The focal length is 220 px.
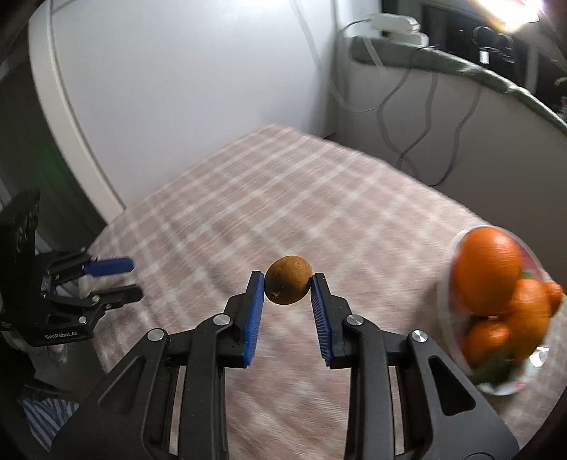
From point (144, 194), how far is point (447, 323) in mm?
450

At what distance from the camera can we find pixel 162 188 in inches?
12.52

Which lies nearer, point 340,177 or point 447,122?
point 340,177

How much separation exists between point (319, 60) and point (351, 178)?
40.0 centimetres

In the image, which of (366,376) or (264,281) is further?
(264,281)

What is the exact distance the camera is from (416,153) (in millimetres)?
470

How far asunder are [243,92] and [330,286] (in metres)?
0.39

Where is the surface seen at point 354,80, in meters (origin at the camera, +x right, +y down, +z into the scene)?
(0.191, -0.396, 0.488)

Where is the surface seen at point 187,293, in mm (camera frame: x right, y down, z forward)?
(-94, 68, 190)

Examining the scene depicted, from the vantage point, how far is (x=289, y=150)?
346 mm

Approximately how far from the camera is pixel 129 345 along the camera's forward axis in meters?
0.15

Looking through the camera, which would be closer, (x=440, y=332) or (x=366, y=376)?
(x=366, y=376)

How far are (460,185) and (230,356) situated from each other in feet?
2.04

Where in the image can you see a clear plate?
(447,255)

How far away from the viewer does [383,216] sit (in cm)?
23.2

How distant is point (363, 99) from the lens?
503 mm

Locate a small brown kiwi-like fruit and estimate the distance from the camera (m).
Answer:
(289, 280), 0.113 m

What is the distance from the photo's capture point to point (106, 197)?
10.68 inches

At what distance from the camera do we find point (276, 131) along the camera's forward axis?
0.40m
